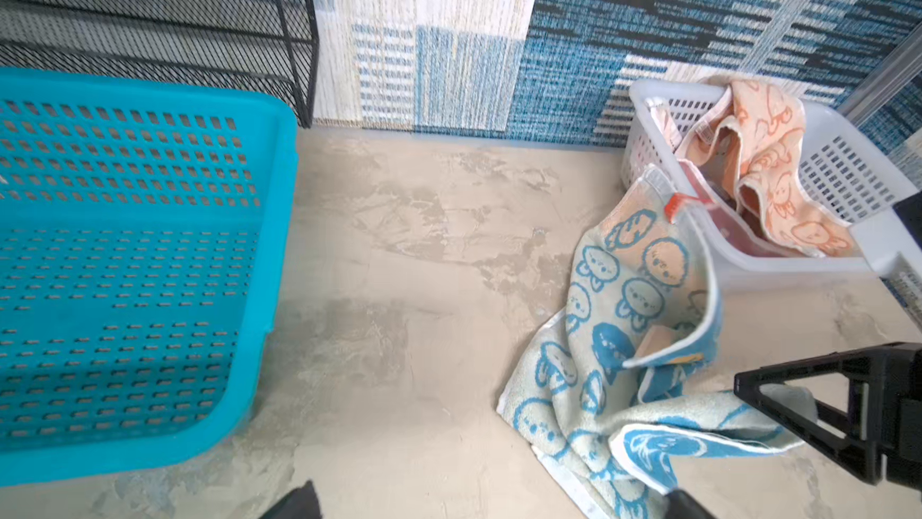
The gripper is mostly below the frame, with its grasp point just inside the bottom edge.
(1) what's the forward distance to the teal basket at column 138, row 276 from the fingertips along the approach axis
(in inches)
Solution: approximately 8.7in
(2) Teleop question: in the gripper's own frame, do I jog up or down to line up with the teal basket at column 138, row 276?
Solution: down
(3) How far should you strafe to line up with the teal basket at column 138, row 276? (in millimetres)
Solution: left: 293mm
